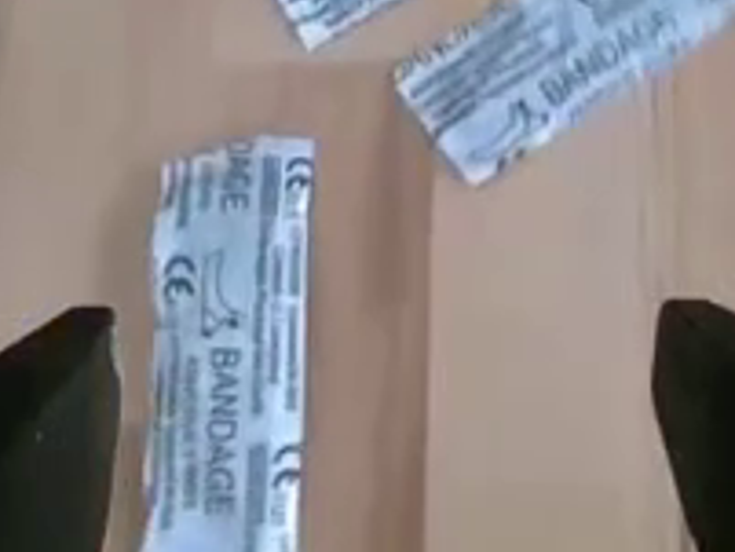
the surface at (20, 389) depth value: 8.5 cm
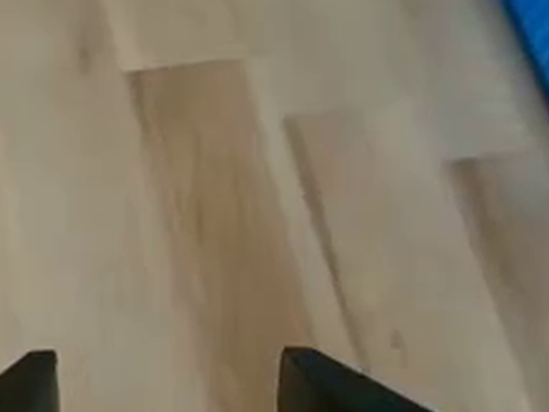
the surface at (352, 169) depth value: 24.4 cm
